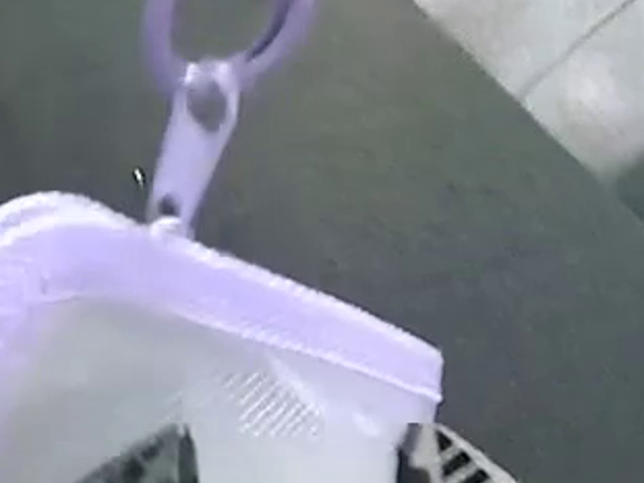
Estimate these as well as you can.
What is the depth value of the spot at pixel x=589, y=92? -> ~0.685 meters.
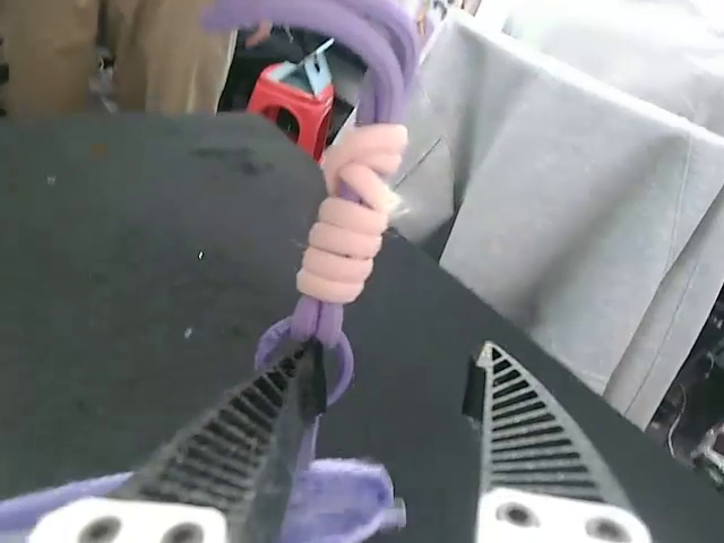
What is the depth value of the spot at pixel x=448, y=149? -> ~0.741 meters.
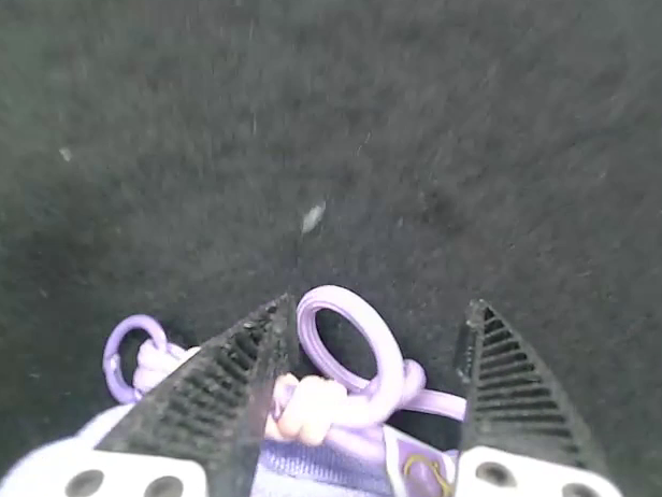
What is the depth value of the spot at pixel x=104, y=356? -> ~0.147 meters.
